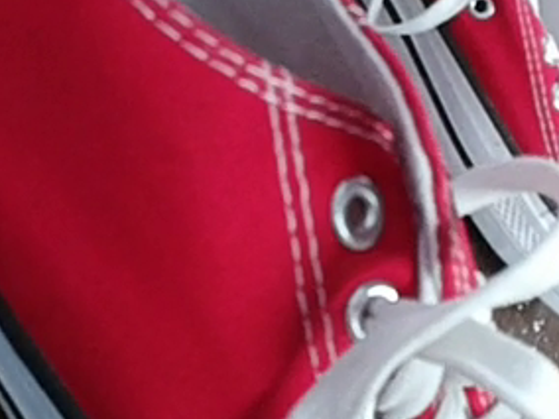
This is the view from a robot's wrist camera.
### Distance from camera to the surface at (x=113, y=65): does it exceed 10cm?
no

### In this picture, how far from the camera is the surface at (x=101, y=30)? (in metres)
Roughly 0.072m from the viewpoint.

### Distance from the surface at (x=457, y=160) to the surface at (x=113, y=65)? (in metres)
Around 0.170m, point to point.

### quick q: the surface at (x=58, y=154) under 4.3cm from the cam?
no

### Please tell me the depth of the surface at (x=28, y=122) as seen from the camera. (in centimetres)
Its depth is about 7.5cm.

